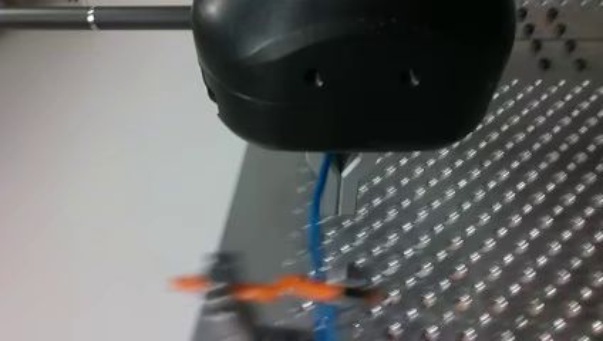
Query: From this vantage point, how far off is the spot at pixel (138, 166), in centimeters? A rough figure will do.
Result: 34 centimeters
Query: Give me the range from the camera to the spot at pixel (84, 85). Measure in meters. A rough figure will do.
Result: 0.43 meters
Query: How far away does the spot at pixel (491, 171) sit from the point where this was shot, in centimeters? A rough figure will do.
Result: 31 centimeters
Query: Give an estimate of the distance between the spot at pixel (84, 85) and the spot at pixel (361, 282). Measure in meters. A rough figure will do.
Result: 0.34 meters
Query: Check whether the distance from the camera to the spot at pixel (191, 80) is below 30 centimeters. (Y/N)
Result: N
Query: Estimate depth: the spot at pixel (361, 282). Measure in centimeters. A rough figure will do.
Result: 26 centimeters
